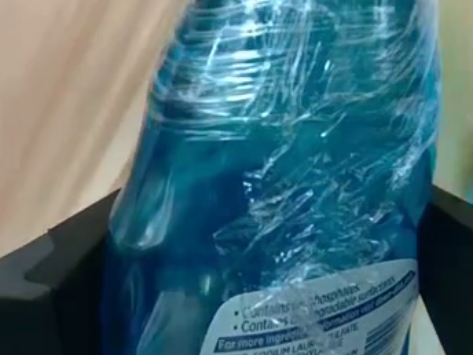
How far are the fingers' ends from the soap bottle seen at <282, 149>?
4.7 cm.
